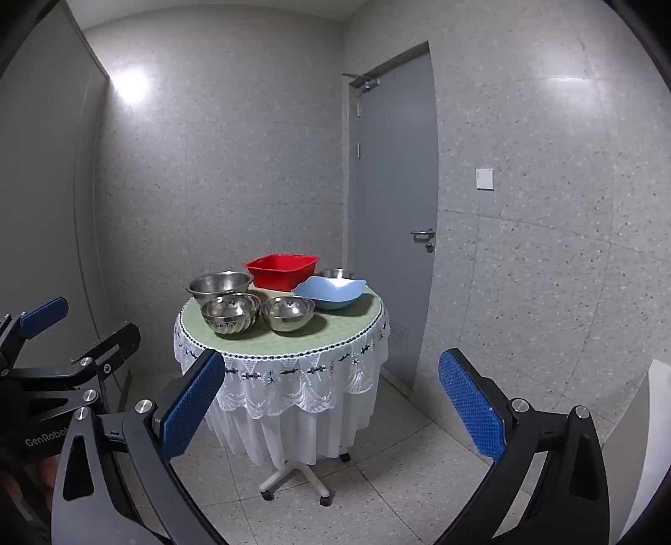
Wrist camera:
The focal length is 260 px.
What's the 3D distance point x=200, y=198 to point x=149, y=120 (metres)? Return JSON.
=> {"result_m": 0.7}
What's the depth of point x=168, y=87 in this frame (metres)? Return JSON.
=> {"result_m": 1.2}
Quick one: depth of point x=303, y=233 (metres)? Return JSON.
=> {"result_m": 1.9}
